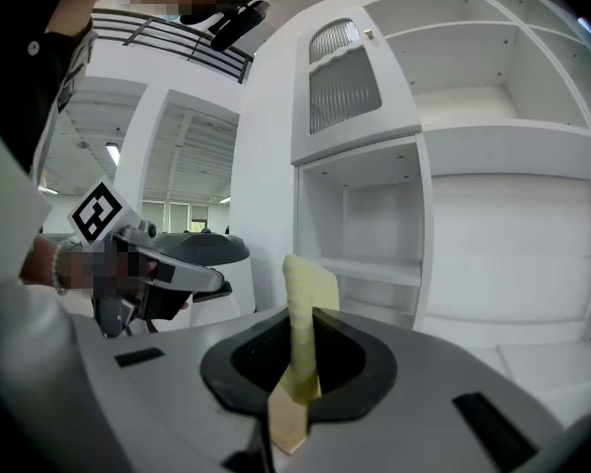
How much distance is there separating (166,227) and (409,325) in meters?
6.47

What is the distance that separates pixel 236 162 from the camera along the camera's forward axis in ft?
4.30

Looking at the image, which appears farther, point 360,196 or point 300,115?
point 360,196

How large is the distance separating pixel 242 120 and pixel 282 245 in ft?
4.55

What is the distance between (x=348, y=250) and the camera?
54.4cm

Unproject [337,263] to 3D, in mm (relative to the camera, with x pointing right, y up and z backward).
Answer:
(98, -65, -349)

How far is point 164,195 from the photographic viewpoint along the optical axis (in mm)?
4209

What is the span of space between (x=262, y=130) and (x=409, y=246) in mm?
1199

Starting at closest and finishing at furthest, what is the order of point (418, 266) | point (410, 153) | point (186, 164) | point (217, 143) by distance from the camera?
point (410, 153)
point (418, 266)
point (217, 143)
point (186, 164)

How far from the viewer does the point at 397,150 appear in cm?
22.7

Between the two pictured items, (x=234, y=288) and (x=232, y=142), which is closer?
(x=234, y=288)

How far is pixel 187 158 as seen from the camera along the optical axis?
98.91 inches

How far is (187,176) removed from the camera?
3323 millimetres

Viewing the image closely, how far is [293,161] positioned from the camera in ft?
1.20

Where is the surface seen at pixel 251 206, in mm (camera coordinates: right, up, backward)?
(-316, 219, -1077)

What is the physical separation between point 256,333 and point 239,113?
1.95 metres

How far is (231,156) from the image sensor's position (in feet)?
8.73

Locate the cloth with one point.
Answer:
[306, 291]
